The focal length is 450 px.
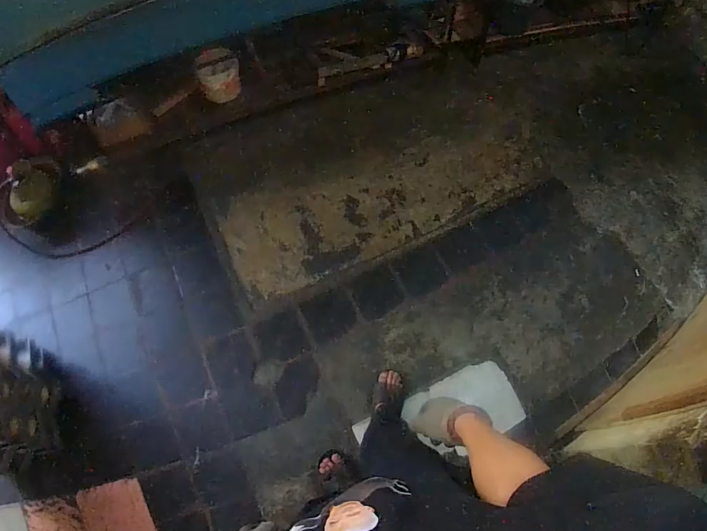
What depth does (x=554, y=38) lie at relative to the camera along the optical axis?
220.5cm

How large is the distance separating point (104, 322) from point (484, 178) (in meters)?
1.752

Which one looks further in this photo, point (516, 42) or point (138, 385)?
point (516, 42)

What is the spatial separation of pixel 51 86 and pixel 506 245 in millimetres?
2010

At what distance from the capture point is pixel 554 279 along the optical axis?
5.675ft

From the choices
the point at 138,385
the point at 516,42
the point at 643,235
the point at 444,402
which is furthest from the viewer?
the point at 516,42

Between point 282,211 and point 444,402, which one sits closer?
point 444,402

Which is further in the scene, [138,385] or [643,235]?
[643,235]

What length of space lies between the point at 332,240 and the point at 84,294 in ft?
3.601

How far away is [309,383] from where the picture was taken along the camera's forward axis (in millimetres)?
1555

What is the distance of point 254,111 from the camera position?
200.6cm

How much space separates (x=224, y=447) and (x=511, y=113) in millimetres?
2011

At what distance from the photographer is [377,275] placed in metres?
1.698

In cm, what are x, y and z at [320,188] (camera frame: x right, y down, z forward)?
(-14.0, -32.5, 186.2)

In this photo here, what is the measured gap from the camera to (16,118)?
1.457 metres

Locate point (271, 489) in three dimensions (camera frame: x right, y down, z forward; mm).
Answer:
(-251, 789, 1400)

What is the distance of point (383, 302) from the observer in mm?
1669

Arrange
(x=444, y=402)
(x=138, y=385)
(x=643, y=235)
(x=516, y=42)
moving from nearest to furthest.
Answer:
(x=444, y=402) → (x=138, y=385) → (x=643, y=235) → (x=516, y=42)

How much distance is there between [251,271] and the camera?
170.6 cm

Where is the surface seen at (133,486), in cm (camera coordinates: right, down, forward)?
(-76.5, 84.8, 135.7)

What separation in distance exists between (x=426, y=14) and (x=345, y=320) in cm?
150.3

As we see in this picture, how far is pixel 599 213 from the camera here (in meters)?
1.850

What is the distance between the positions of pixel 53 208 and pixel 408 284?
167.9 centimetres
